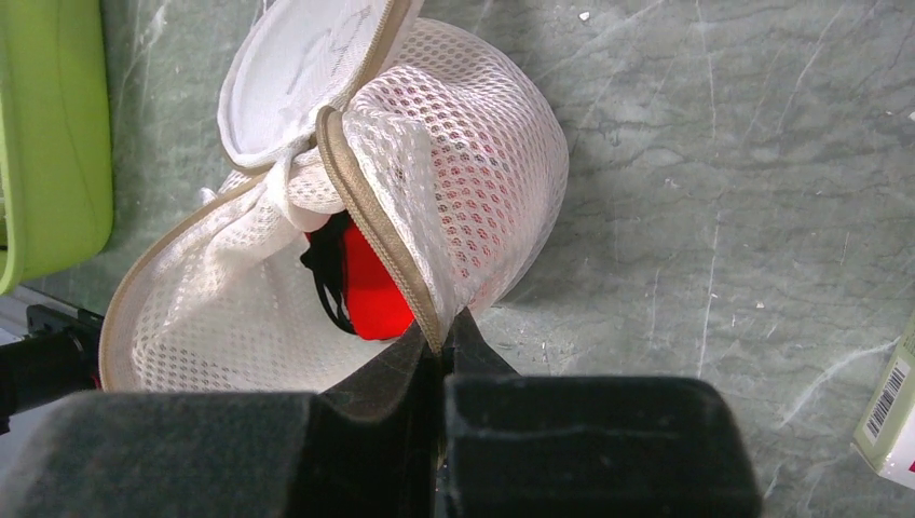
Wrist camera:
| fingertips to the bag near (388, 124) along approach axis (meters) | 0.034 |
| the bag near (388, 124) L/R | left |
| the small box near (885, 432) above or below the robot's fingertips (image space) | below |
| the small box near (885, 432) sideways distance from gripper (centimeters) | 15.7 right |
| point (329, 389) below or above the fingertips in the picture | below |
